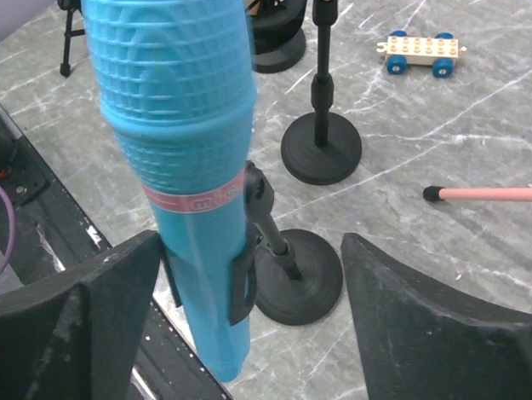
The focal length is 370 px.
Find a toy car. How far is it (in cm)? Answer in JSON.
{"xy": [436, 52], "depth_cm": 51.8}
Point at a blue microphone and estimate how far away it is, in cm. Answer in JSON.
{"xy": [168, 37], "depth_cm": 7.6}
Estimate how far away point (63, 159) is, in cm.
57.1
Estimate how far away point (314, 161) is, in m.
0.49
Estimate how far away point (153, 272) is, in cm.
14.0
